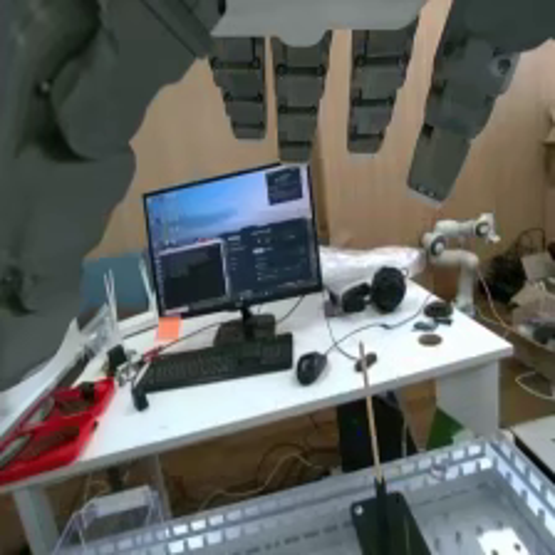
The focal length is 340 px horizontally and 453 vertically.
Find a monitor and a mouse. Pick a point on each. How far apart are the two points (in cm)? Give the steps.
Monitor: pixel (234, 241), depth: about 108.3 cm
Mouse: pixel (310, 367), depth: about 82.4 cm
Gap across the image: about 33.5 cm
Depth gap = 108.3 - 82.4 = 25.9 cm
Total distance = sqrt(gap across the image^2 + depth gap^2) = sqrt(33.5^2 + 25.9^2) = 42.3 cm
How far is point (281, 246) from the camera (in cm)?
107.4
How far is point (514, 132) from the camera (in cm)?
285.0
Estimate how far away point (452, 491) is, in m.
0.428
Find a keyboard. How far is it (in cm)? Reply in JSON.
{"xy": [221, 362], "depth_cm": 95.7}
